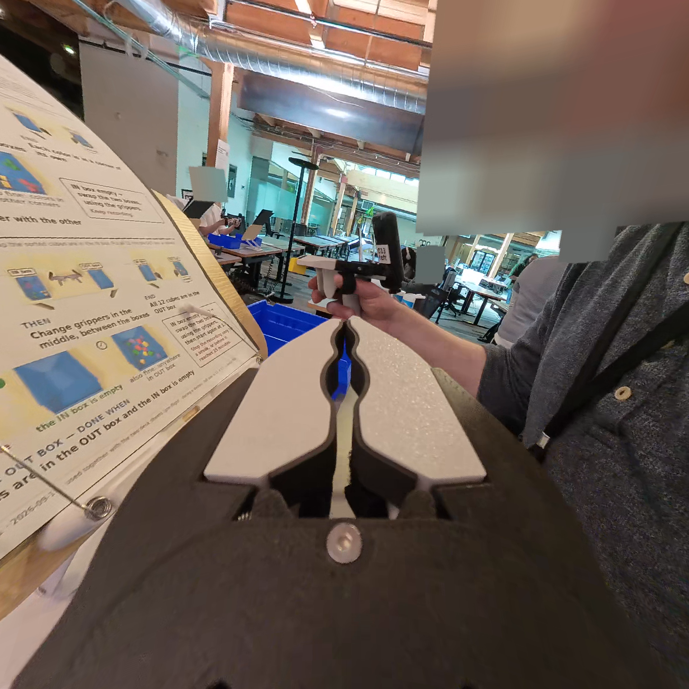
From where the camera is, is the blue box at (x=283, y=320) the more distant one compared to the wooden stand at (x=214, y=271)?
Yes
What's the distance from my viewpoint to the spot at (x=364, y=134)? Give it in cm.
380.3 cm
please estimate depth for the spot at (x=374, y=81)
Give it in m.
3.113 m
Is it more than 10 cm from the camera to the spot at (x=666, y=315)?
Yes
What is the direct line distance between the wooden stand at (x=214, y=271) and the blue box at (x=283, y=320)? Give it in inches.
16.6 in
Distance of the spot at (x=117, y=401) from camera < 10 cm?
No
